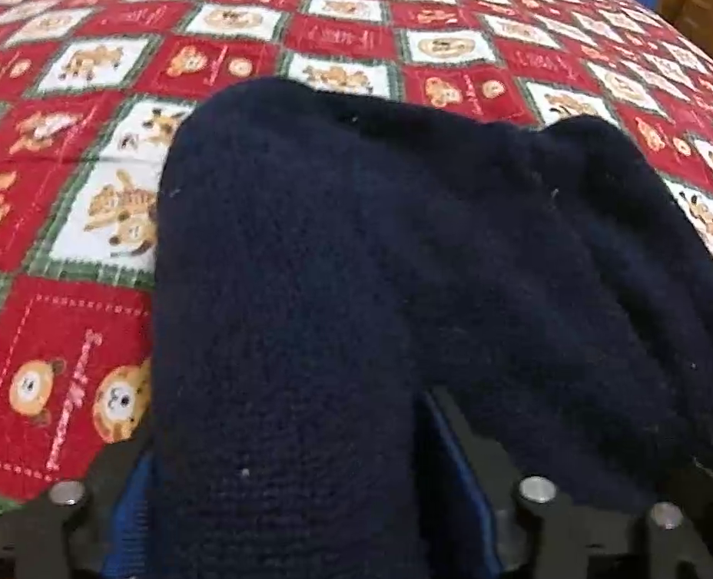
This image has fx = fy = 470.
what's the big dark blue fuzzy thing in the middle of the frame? It's a piece of dark navy knitted fabric, probably a garment.
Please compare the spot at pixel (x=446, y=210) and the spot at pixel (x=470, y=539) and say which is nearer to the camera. spot at pixel (x=470, y=539)
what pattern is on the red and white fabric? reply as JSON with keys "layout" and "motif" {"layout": "checkered squares", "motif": "cartoon animals"}
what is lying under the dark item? a red, white and green printed fabric
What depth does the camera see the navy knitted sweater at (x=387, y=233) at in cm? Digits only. 13.3
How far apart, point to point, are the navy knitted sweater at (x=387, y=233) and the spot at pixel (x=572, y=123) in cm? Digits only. 11.7
